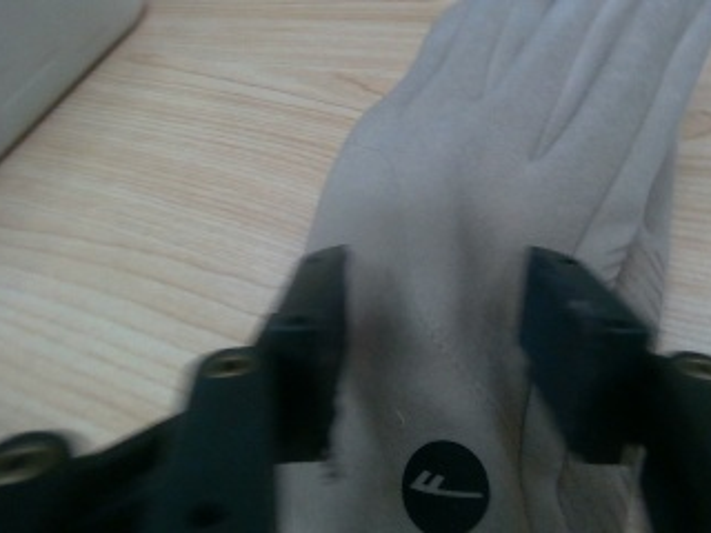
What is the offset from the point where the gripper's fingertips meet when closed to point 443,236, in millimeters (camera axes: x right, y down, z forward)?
(5, -14, 4)

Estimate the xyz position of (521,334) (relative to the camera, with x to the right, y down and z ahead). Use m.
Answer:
(0.033, 0.013, 0.094)

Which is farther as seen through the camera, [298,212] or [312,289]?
[298,212]

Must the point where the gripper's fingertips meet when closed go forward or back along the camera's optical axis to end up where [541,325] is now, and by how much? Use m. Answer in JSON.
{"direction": "back", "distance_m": 0.027}

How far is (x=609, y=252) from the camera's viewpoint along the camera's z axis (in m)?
0.106

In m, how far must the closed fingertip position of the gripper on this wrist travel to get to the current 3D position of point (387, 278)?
0.010

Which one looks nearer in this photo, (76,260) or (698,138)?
(698,138)

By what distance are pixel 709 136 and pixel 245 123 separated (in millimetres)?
166

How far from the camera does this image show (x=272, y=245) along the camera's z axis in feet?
0.531

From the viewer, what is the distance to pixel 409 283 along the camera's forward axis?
0.111m

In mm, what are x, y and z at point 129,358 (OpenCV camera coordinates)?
(-68, 28, 151)

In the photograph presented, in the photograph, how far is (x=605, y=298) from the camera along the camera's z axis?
0.075 meters

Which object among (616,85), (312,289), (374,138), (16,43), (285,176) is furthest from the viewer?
(16,43)

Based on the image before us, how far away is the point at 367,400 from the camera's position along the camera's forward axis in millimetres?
99

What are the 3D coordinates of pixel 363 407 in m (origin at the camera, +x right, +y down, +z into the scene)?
(0.002, 0.029, 0.098)

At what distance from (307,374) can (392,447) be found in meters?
0.031

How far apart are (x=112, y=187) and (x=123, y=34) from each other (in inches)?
4.27

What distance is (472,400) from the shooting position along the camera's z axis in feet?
0.308

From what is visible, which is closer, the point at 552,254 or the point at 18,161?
the point at 552,254

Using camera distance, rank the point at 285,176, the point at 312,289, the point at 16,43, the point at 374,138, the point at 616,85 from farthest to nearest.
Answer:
the point at 16,43, the point at 285,176, the point at 374,138, the point at 616,85, the point at 312,289

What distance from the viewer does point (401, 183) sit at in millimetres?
130

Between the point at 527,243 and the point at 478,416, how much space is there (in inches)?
1.54

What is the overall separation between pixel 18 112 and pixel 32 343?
0.116m

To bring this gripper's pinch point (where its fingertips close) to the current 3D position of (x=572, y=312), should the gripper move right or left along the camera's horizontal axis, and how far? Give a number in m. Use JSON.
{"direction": "right", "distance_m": 0.017}

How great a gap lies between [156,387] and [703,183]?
172 mm

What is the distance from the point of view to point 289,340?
0.235 feet

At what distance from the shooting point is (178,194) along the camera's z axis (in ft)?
0.608
